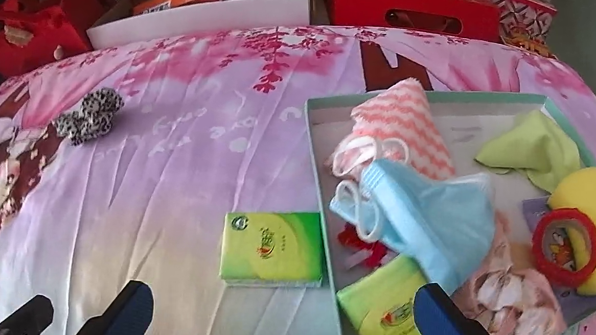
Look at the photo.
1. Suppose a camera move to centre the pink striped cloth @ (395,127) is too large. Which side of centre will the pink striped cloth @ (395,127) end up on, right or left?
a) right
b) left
b
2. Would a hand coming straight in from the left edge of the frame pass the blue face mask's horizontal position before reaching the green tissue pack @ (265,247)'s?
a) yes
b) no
b
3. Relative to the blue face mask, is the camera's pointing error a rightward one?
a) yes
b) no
b
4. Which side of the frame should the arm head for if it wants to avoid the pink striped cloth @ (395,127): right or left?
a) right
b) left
b
